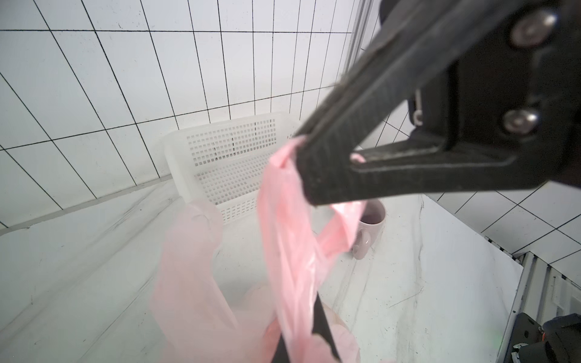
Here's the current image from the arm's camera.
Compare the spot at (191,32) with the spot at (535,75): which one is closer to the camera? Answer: the spot at (535,75)
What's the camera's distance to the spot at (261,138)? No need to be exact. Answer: approx. 630 millimetres
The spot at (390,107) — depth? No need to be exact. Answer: approx. 49 millimetres
